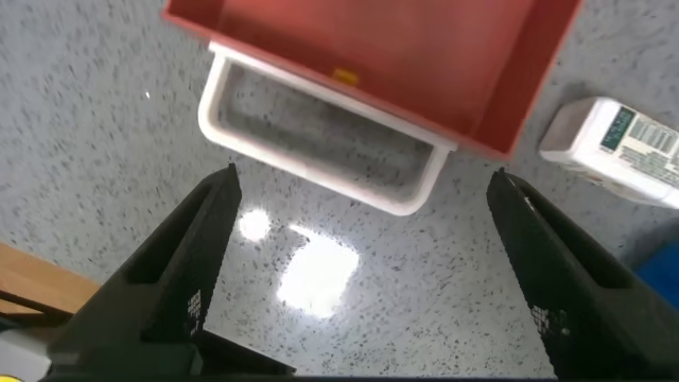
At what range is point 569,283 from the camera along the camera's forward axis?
7.8 centimetres

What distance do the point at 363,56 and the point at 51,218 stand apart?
256mm

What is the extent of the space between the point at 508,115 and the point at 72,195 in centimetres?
30.2

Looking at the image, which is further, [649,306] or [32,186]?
[32,186]

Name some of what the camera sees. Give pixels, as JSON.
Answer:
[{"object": "white handle", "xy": [317, 159]}]

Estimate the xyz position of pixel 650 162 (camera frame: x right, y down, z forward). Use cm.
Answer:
(18.8, -1.9, 20.5)

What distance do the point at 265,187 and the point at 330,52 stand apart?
0.104 metres

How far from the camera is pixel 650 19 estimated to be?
0.233 meters

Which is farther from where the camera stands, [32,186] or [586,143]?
[32,186]

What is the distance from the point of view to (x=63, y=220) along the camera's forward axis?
9.98 inches

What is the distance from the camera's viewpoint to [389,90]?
23.7cm

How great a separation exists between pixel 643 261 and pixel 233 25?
34.4 cm

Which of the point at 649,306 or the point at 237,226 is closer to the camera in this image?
the point at 649,306

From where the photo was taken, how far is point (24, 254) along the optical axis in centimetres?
26.0

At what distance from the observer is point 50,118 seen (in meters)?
0.242

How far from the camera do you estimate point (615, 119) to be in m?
0.202

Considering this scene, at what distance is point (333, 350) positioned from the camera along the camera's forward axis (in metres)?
0.270

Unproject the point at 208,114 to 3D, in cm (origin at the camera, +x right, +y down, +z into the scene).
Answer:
(-7.7, -4.8, 20.5)
